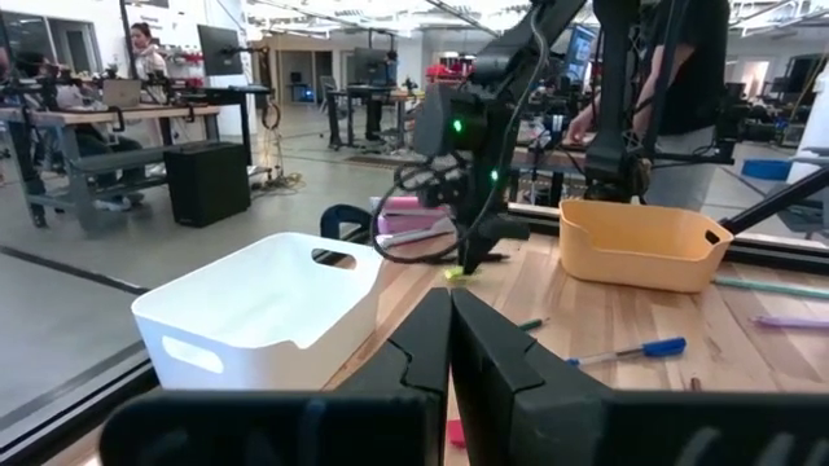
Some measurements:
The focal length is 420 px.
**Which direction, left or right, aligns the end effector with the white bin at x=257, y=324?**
left

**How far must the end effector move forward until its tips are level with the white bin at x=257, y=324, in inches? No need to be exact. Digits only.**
11

